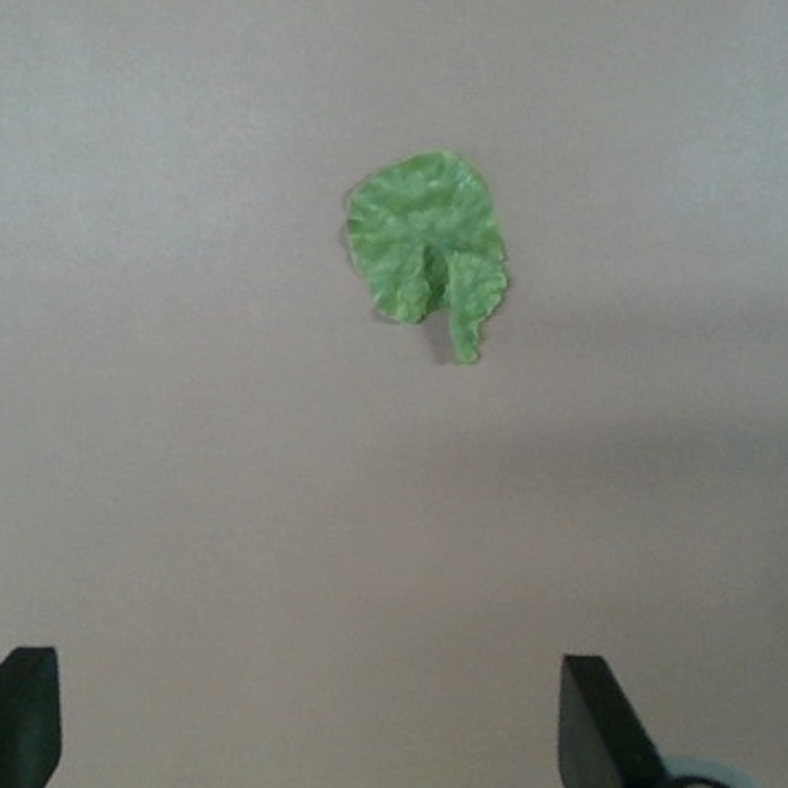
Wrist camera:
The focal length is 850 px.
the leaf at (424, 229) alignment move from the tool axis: 50 millimeters right, then 125 millimeters up
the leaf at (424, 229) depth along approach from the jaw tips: 424 millimeters
